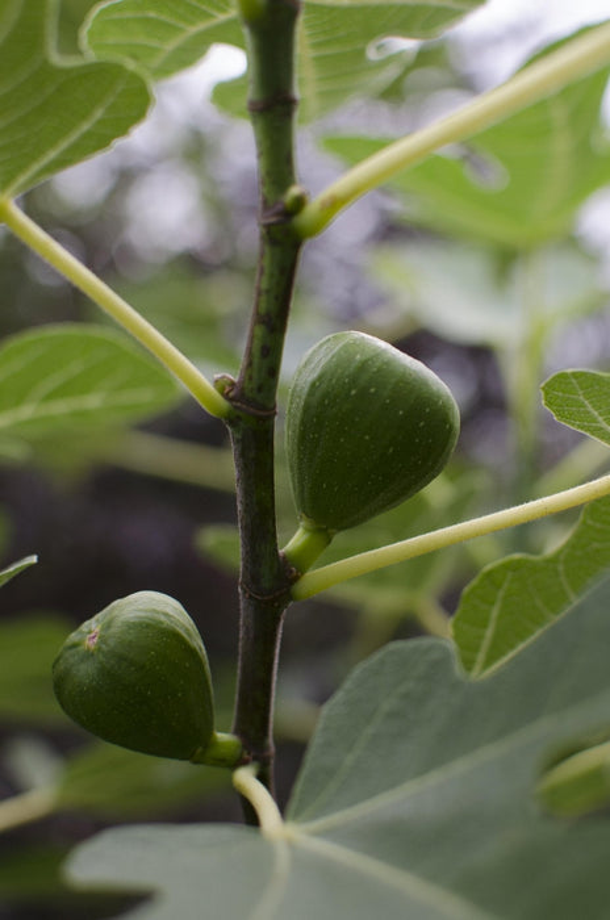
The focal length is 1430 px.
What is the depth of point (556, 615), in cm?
31.5
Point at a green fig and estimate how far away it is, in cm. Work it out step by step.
Location: (364, 430)
Endpoints: (322, 540), (396, 348)
Size in the image = √((396 - 322)² + (540 - 348)²) = 206 px
Physical size ≈ 4.5 cm
Distance = focal length × physical size / size in the image = 1430 × 4.5 / 206 = 31.2 cm
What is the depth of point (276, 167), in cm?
30.1
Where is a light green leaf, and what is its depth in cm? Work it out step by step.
Location: (483, 291)
Endpoints: (377, 283), (604, 296)
Size in the image = √((604 - 377)² + (296 - 283)²) = 227 px
Physical size ≈ 11.7 cm
Distance = focal length × physical size / size in the image = 1430 × 11.7 / 227 = 73.7 cm
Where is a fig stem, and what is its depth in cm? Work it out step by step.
Location: (259, 801)
Endpoints: (241, 766), (279, 837)
Size in the image = √((279 - 241)² + (837 - 766)²) = 81 px
Physical size ≈ 1.7 cm
Distance = focal length × physical size / size in the image = 1430 × 1.7 / 81 = 30.0 cm
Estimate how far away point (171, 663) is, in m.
0.318
